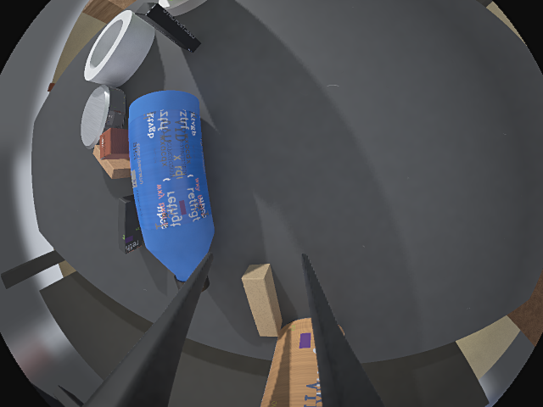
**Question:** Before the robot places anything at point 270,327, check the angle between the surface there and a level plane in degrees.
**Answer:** 1

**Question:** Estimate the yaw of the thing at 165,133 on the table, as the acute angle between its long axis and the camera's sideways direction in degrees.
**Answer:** 83

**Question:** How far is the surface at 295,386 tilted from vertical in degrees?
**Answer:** 0

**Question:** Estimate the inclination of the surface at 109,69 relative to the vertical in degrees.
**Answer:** 0

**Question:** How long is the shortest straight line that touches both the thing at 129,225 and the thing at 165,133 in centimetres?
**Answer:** 3.8

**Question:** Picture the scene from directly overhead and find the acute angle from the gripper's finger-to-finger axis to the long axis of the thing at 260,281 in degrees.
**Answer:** 80

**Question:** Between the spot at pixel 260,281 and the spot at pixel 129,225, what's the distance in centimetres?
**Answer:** 15.1

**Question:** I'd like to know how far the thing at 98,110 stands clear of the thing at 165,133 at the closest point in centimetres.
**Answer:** 7.1

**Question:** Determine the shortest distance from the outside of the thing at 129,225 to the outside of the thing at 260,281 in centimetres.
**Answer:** 13.5

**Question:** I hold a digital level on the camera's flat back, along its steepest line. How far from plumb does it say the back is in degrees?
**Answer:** 75

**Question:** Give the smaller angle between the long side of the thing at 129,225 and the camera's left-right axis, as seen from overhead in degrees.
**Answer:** 70

